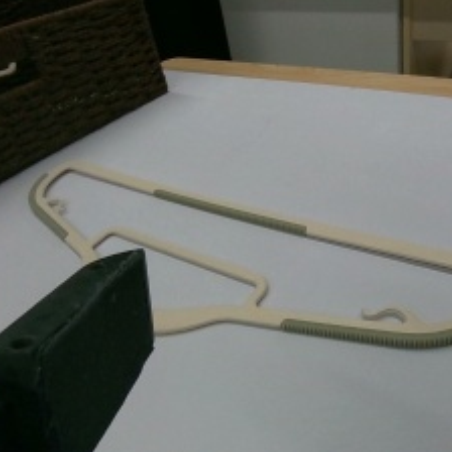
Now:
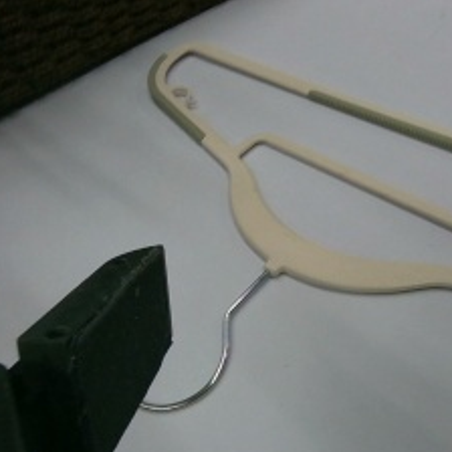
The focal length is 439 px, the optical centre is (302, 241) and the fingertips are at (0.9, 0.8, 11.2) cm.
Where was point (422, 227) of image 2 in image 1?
[216, 279]
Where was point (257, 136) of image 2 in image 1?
[108, 229]
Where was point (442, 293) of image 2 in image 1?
[224, 325]
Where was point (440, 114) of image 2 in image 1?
[248, 195]
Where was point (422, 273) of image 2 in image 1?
[209, 312]
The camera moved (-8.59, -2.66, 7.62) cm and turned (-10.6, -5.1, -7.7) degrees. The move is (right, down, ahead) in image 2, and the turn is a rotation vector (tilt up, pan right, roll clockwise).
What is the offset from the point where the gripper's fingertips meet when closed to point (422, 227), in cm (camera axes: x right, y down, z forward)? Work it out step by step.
Match in image 1: (216, 279)
Lens distortion: small
Corrected for the turn = (216, 279) rotated by (10.6, 5.1, 7.7) degrees = (257, 189)
Parallax in x = 257 - 422 = -165 px
Pixels from centre = 257 - 302 = -45 px
Depth = (focal length * move right - pixels from centre * move ahead) / parallax = (439 * (-8.59) - (-45) * 7.62) / (-165) = (-3771.01 - (-342.9)) / (-165) = -3428.11 / (-165) = 20.8 cm
Right of the camera = (x - centre x) * depth / focal length = (422 - 302) * 20.8 / 439 = 5.7 cm
Down from the camera = (y - centre y) * depth / focal length = (227 - 241) * 20.8 / 439 = -0.7 cm
Offset = (right, down, depth) - fingertips = (5.7, -0.7, 20.8) - (0.9, 0.8, 11.2) = (4.8, -1.5, 9.6) cm
Is that point where the fingertips would close? no
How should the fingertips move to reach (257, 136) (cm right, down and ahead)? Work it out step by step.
Match in image 1: (108, 229)
Lens distortion: small
Corrected for the turn = (108, 229) rotated by (10.6, 5.1, 7.7) degrees = (157, 125)
Parallax in x = 157 - 257 = -100 px
Pixels from centre = 157 - 302 = -145 px
Depth = (focal length * move right - pixels from centre * move ahead) / parallax = (439 * (-8.59) - (-145) * 7.62) / (-100) = (-3771.01 - (-1104.9)) / (-100) = -2666.11 / (-100) = 26.7 cm
Right of the camera = (x - centre x) * depth / focal length = (257 - 302) * 26.7 / 439 = -2.7 cm
Down from the camera = (y - centre y) * depth / focal length = (136 - 241) * 26.7 / 439 = -6.4 cm
Offset = (right, down, depth) - fingertips = (-2.7, -6.4, 26.7) - (0.9, 0.8, 11.2) = (-3.6, -7.2, 15.5) cm
Is that point where the fingertips would close? no
